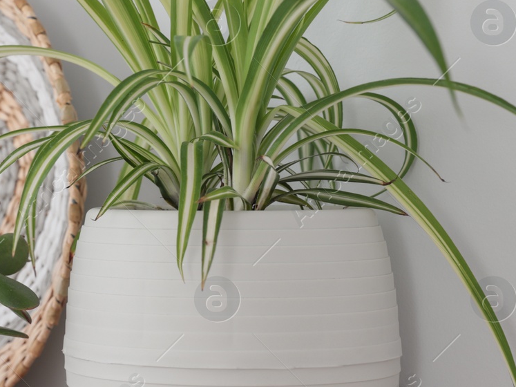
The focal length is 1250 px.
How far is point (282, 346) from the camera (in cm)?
61.1
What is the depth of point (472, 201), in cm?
68.4
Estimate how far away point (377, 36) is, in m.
0.71
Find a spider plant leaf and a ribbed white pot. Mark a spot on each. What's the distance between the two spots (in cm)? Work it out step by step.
Spider plant leaf: at (447, 253), depth ≈ 62.1 cm
Ribbed white pot: at (233, 349), depth ≈ 61.1 cm
Offset across the image ≈ 11.8 cm
Depth offset = 62.1 - 61.1 = 1.0 cm
Straight-line distance = √(offset across the image² + depth offset²) = √(11.8² + 1.0²) = 11.8 cm
